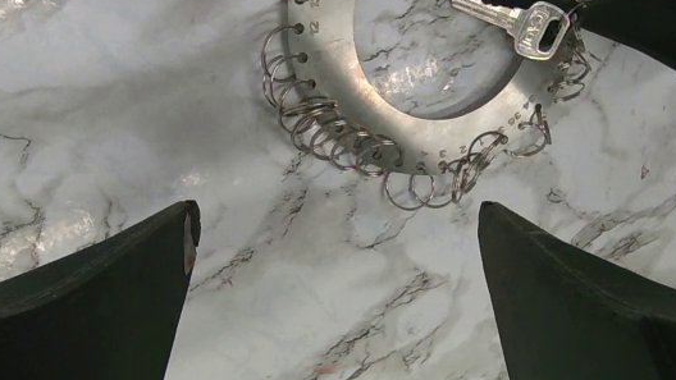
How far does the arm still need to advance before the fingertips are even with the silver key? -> 10.6 cm
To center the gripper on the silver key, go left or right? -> Right
